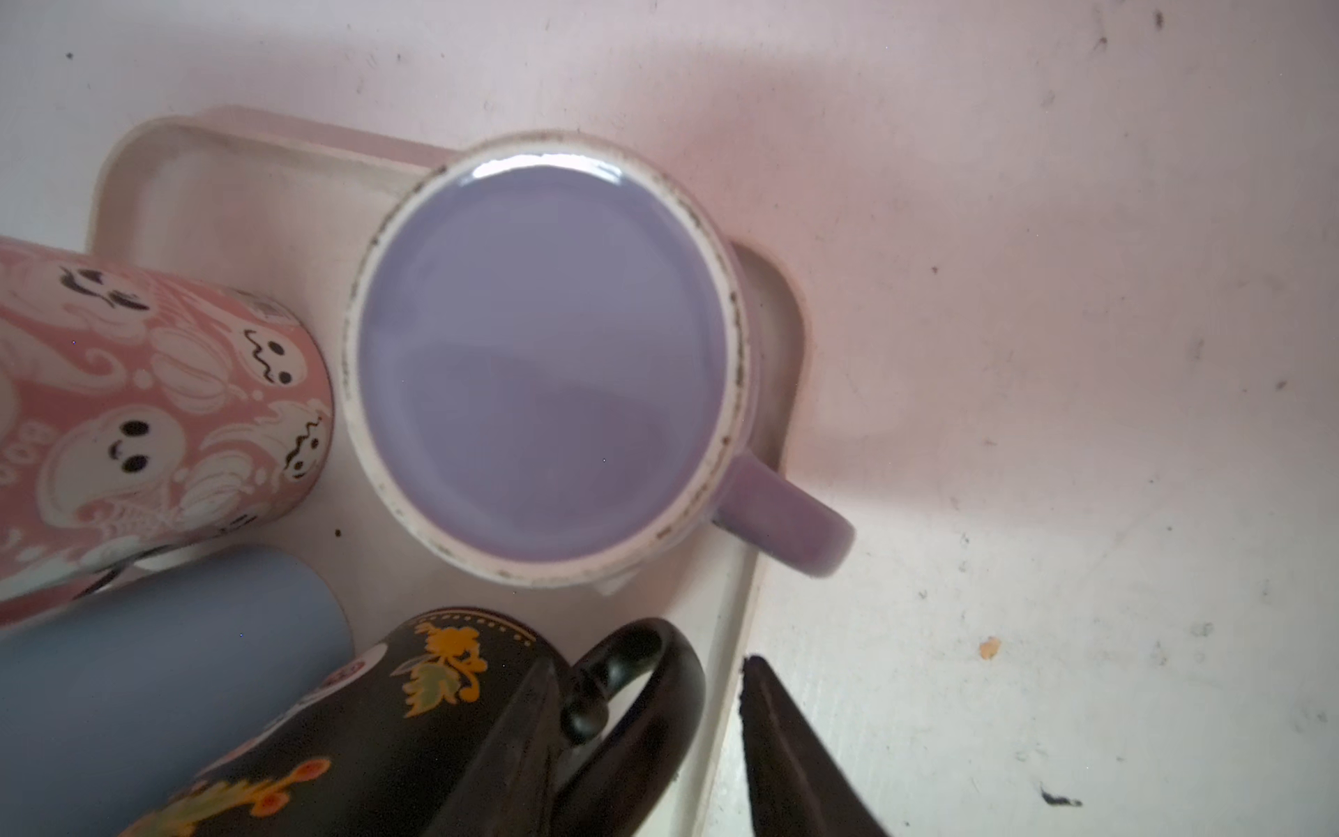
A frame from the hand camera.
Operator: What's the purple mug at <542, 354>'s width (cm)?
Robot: That'd be about 7.1 cm.
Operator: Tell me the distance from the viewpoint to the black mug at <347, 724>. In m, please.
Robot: The camera is 0.111 m from the black mug at <347, 724>.
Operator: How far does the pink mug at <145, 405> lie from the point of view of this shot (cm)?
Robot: Its depth is about 12.0 cm.
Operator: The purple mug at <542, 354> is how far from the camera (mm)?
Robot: That's 84 mm.
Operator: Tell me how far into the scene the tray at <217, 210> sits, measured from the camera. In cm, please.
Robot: Estimated at 18.2 cm.
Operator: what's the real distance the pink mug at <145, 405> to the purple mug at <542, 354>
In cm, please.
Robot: Best guess: 11.6 cm.
